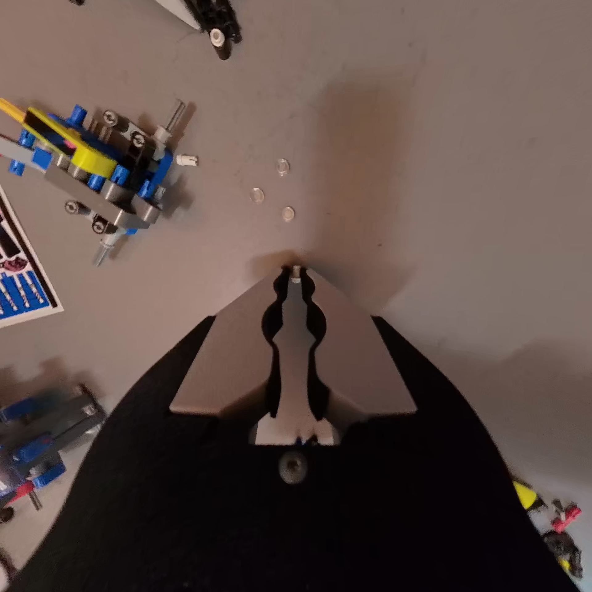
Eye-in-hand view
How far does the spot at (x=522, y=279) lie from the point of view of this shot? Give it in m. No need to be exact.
0.15 m
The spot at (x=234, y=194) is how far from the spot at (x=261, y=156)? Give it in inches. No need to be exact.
1 in
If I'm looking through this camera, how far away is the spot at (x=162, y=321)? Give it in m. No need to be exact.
0.17 m
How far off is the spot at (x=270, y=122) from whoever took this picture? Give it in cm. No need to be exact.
14 cm
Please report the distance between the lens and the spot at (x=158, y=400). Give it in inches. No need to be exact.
3 in
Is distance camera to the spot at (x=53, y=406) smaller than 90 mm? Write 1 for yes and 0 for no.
0
